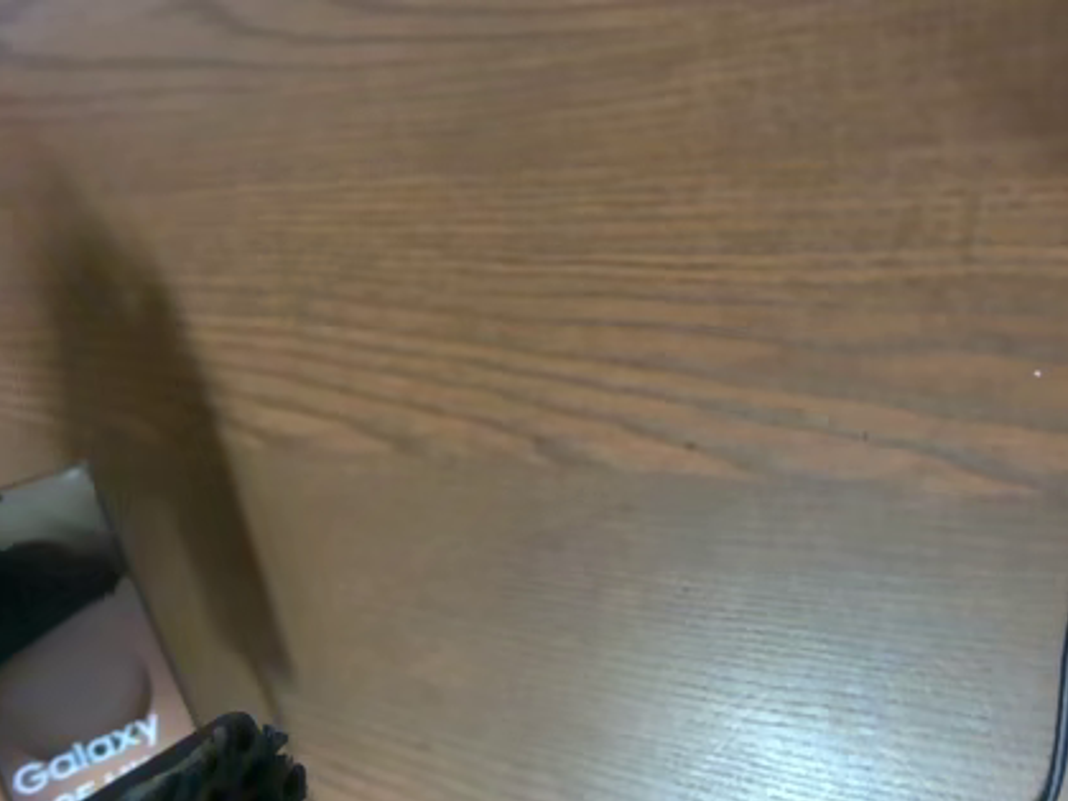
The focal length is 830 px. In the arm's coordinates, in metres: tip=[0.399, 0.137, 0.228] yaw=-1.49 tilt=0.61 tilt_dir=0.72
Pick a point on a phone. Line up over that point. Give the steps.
Phone: pixel (80, 710)
Going straight down, the gripper lands at: (901, 578)
Gap right in the image ≈ -0.352 m
Gap up in the image ≈ -0.071 m
Image right, in the arm's axes = (cos(yaw), sin(yaw)) = (cos(-1.49), sin(-1.49)) = (0.081, -0.997)
Image up, in the arm's axes = (-sin(yaw), cos(yaw)) = (0.997, 0.081)
Move = gap right × image right + gap up × image up = -0.352 × (0.081, -0.997) + (-0.071) × (0.997, 0.081) = (-0.099, 0.345) m
New position = tip + move = (0.399, 0.137) + (-0.099, 0.345) = (0.300, 0.482) m
Length of the move = √((-0.099)² + 0.345²) = 0.359 m
Lined up before moving (within 0.02 m)? 0.359 ≥ 0.02, so no
